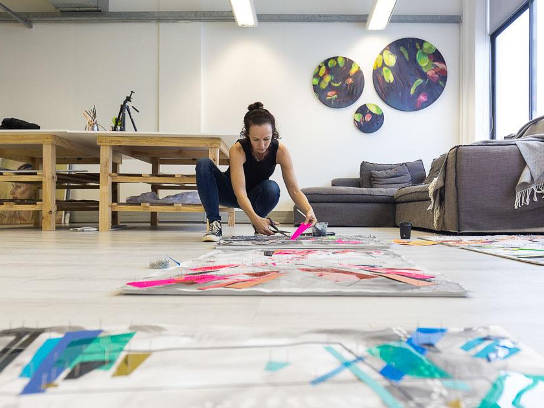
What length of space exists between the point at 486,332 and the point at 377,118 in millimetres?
5348

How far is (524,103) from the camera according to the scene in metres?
4.70

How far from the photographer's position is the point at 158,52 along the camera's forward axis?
18.8ft

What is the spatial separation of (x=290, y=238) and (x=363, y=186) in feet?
11.0

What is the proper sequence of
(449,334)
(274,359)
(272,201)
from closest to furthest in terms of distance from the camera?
(274,359) → (449,334) → (272,201)

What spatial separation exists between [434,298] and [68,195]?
5.53m

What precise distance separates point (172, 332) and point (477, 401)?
0.36m

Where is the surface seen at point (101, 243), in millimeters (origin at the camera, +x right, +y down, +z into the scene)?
(-834, 194, 2175)

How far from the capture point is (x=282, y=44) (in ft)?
18.8

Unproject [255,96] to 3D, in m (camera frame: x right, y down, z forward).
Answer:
(-0.21, -1.37, 5.76)

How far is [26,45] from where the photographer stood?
18.9 feet

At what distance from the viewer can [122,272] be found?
1196mm

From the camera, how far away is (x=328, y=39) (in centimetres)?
574

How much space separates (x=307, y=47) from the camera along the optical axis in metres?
5.74

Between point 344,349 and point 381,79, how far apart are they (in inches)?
220

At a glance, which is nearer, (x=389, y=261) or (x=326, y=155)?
(x=389, y=261)

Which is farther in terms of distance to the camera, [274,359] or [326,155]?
[326,155]

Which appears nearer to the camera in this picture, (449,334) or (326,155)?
(449,334)

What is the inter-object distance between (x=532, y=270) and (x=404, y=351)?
0.98m

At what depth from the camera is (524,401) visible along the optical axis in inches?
15.2

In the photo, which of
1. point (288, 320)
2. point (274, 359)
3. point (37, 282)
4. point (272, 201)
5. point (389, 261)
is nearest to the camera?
point (274, 359)

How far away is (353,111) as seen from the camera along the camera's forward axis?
225 inches

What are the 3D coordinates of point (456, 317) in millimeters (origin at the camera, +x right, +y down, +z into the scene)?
(293, 181, 730)
